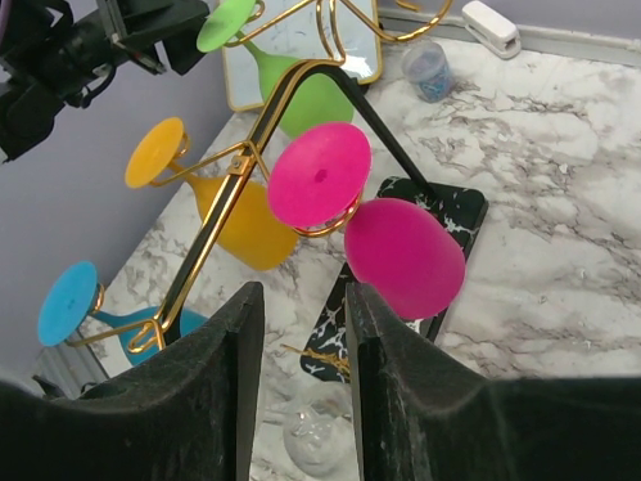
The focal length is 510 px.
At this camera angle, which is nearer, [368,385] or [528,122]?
[368,385]

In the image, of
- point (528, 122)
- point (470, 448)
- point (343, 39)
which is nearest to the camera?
point (470, 448)

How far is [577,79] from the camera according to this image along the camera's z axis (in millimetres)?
583

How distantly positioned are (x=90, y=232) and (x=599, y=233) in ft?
2.56

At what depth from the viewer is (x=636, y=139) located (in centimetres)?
51.4

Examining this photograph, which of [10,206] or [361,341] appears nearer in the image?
[361,341]

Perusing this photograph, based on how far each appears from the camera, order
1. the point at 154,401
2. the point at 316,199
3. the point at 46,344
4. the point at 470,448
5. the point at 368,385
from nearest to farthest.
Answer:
the point at 470,448 < the point at 154,401 < the point at 368,385 < the point at 316,199 < the point at 46,344

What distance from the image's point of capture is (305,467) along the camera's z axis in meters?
0.53

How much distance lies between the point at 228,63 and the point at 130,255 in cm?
39.4

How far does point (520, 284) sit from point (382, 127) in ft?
0.70

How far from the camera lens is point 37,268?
849mm

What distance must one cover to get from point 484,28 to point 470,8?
50 mm

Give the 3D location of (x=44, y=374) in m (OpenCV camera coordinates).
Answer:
(-0.482, 0.234, 0.890)

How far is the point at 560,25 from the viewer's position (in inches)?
24.60

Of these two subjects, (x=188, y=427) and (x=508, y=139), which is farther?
(x=508, y=139)

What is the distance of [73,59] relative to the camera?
482 mm

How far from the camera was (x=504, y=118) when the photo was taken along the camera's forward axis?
24.11 inches

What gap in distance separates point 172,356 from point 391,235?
299 millimetres

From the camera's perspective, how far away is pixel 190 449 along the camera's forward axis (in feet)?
0.22

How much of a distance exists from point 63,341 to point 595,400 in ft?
1.48

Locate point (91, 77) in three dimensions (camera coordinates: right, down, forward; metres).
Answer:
(-0.229, -0.163, 0.503)

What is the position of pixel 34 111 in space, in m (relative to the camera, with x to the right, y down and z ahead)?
(-0.277, -0.125, 0.486)

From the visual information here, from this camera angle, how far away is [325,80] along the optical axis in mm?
532
